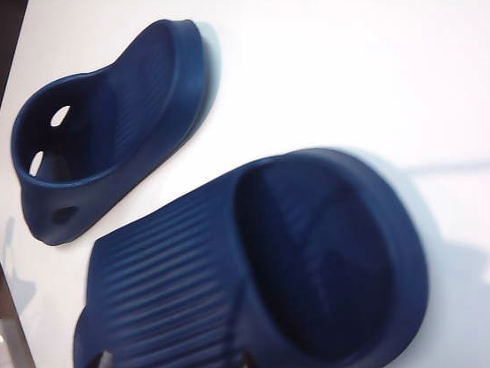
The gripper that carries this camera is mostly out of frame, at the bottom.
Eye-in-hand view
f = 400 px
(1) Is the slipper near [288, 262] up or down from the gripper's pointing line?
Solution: Down
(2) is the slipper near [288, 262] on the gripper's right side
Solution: Yes
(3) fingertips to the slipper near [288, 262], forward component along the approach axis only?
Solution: 3.2 in
